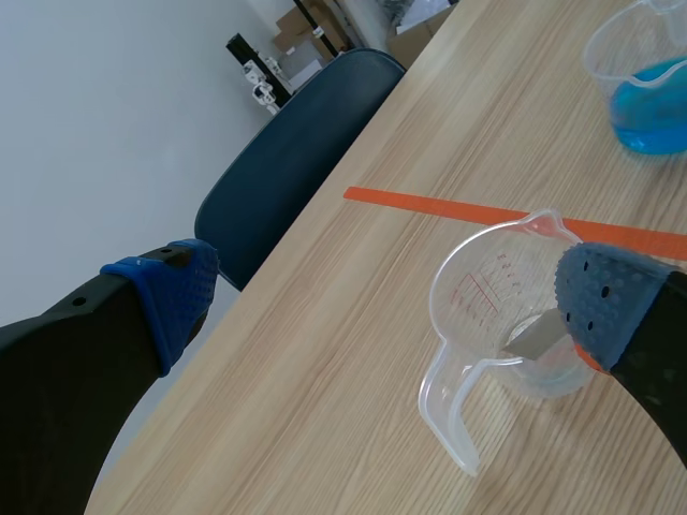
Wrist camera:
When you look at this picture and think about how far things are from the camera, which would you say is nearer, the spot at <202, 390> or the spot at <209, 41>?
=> spot at <202, 390>
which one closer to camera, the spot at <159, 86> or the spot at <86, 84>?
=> spot at <86, 84>
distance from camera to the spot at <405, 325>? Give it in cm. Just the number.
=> 37.4
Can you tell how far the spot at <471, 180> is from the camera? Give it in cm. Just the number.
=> 43.2
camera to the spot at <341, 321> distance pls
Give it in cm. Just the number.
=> 42.5
